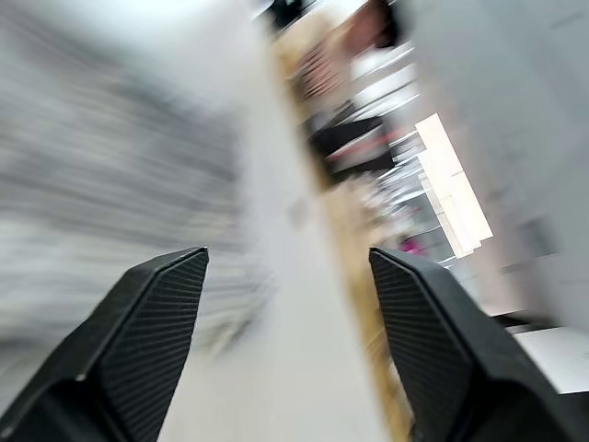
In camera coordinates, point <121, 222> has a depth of 15.7 cm.
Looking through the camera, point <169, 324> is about 7.6 cm away.
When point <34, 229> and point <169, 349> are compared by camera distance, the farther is point <34, 229>.
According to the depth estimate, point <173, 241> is 18.4 cm from the camera.
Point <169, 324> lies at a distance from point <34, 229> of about 9.4 cm.
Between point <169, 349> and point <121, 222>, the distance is 10.9 cm.
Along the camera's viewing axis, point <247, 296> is 22.5 cm out.
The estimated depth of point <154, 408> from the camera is 6.7 cm.
